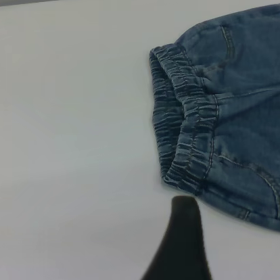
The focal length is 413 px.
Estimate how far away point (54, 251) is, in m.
0.45
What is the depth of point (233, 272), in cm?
42.8
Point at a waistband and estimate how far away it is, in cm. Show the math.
Location: (186, 130)
Edge pixels: (152, 120), (217, 117)
Apparent size = √((217 - 152)² + (120 - 117)²) = 65 px
Real size ≈ 8.4 cm
Depth = focal length · real size / apparent size = 413 · 8.4 / 65 = 53.4 cm
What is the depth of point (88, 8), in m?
0.70
